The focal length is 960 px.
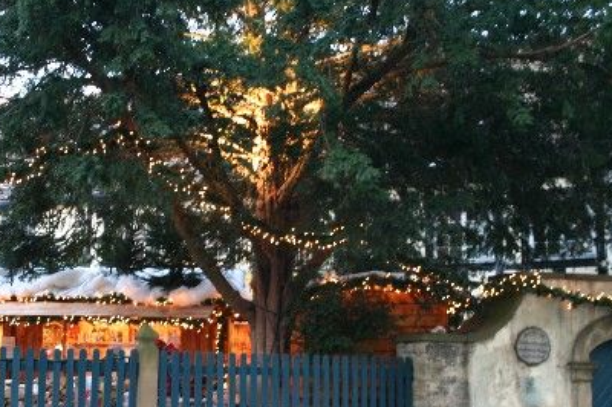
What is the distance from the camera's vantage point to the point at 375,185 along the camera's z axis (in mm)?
8522

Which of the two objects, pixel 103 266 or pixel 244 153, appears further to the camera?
pixel 103 266

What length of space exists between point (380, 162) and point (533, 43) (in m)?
2.10

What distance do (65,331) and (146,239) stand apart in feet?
15.3

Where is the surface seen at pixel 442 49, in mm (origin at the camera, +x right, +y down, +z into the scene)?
(1256, -1410, 8948)

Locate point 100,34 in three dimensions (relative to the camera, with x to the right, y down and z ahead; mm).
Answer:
(-1814, -1489, 8423)

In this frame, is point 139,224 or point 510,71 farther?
point 139,224

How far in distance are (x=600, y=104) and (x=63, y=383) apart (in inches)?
233

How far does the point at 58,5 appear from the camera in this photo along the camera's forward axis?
8.10 metres

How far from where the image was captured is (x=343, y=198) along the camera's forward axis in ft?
32.7

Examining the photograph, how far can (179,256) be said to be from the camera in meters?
12.8

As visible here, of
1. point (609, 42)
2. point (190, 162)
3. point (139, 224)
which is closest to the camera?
point (609, 42)

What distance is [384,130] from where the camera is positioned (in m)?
10.9

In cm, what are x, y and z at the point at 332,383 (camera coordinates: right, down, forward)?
(28, 185, 979)

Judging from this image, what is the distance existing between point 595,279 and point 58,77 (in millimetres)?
6521

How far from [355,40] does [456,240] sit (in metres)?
2.85

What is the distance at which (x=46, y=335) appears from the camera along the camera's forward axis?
1660 centimetres

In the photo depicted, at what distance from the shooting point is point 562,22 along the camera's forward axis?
9016mm

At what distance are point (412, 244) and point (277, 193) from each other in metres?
1.65

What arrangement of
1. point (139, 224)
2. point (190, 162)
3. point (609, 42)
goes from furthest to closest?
point (139, 224), point (190, 162), point (609, 42)

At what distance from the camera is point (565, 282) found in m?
11.1

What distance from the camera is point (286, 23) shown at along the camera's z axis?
867 cm
